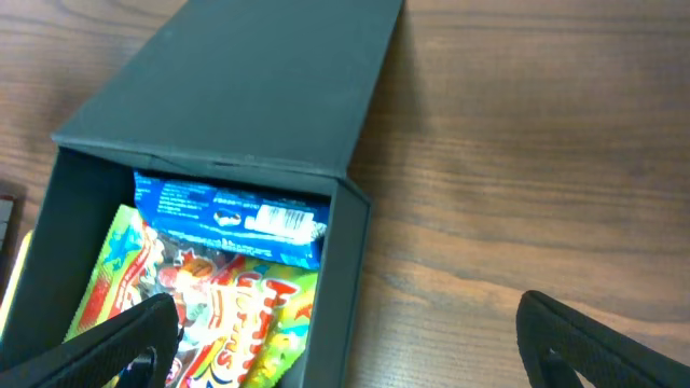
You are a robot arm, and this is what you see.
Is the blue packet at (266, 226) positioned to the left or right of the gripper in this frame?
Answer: Easy: left.
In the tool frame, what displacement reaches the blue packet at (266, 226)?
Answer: The gripper should go 0.046 meters left, 0.037 meters down and 0.114 meters forward.
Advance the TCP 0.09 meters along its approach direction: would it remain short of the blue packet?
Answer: yes
